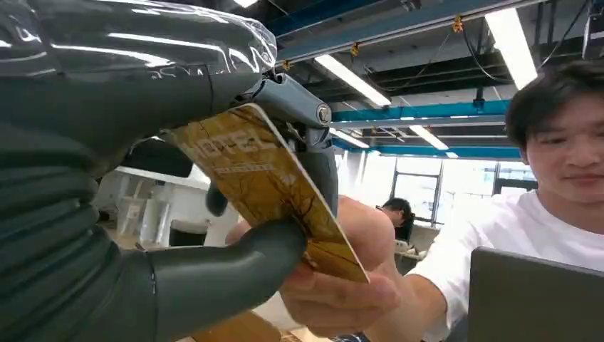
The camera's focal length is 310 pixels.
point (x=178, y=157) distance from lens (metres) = 1.086
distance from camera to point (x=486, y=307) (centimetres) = 20.1
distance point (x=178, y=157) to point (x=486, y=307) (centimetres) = 106.7
